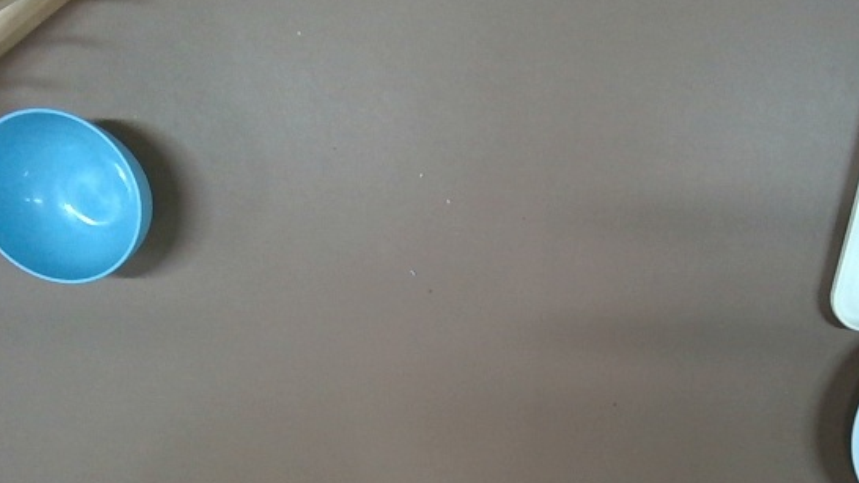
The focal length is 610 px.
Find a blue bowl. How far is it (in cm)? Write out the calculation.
Position in the image: (71, 205)
Opposite edges: (70, 115), (70, 282)
Apparent size = 282 − 115 = 167 px
Real size ≈ 13.4 cm
Distance from the camera = focal length × real size / apparent size = 610 × 13.4 / 167 = 48.9 cm
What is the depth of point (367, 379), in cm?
57.5
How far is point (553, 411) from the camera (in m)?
0.584
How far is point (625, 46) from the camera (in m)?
0.503
